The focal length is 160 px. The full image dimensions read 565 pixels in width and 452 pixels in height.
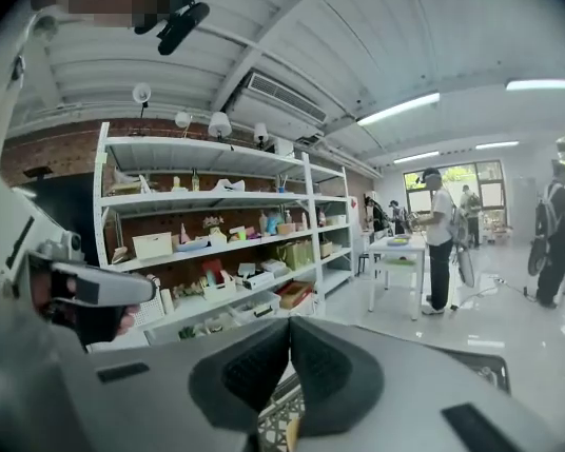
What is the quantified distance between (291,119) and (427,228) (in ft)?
7.09

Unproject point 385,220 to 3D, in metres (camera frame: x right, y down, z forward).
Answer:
(2.341, -0.149, 3.234)

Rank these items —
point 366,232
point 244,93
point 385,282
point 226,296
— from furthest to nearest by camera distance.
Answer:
point 366,232 > point 385,282 > point 244,93 > point 226,296

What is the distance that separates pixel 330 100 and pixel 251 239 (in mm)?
2380

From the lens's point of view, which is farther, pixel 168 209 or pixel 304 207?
pixel 304 207

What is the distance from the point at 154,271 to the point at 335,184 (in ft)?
12.02

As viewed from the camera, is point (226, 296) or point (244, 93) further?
point (244, 93)

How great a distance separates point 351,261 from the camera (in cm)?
263.2

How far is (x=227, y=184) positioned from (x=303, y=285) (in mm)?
1584

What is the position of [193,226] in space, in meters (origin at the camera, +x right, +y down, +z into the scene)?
(-0.972, -0.010, 1.612)

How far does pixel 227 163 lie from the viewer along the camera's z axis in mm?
1625

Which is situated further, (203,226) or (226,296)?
(203,226)

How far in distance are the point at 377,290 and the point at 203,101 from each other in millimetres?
3680

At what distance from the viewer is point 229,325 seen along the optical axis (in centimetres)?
137.3

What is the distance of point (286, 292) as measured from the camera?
194.2cm

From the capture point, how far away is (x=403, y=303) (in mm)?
1552

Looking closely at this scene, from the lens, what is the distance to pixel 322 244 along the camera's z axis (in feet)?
6.81

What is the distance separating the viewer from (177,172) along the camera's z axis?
150.7 centimetres

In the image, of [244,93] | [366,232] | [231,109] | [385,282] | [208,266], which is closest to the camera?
[208,266]

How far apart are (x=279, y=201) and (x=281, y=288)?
45.95 inches

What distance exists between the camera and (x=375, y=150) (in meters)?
3.77

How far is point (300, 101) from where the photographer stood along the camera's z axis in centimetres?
178.5

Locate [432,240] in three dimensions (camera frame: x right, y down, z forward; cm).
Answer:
(147.4, 12.0, 119.1)
